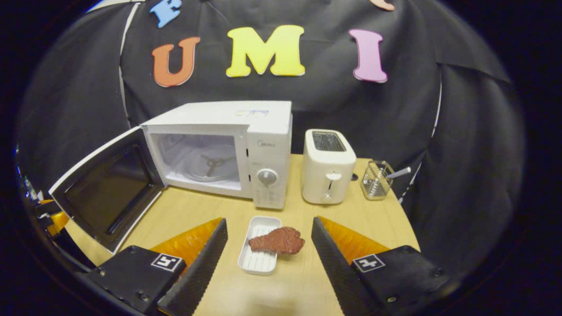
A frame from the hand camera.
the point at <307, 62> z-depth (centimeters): 64
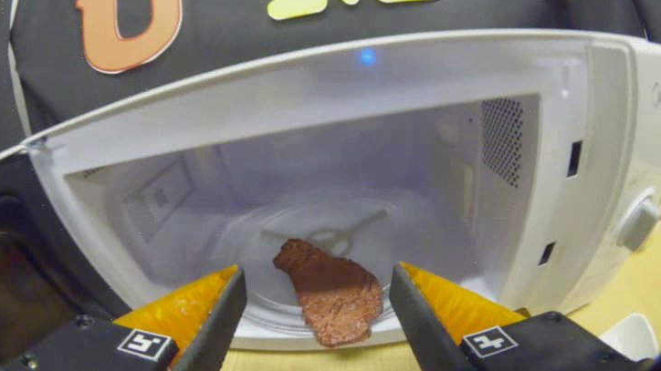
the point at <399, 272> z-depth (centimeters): 14
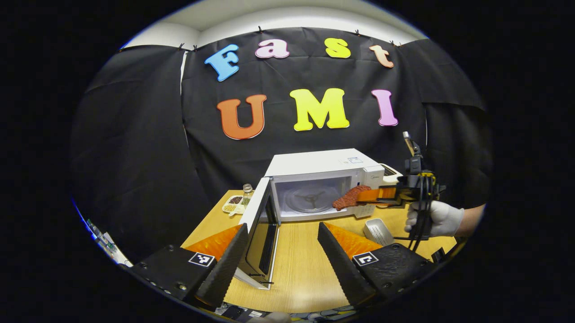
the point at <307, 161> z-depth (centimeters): 53
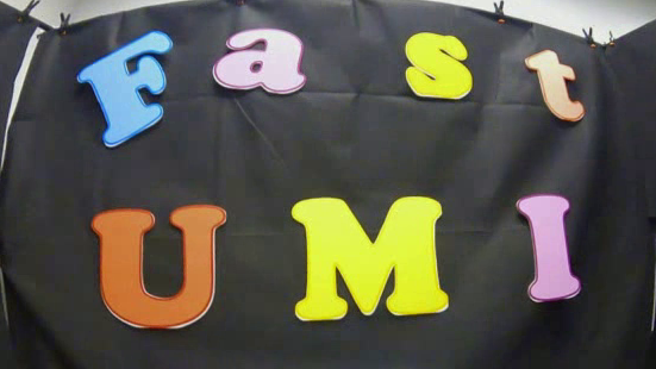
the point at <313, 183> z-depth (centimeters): 82
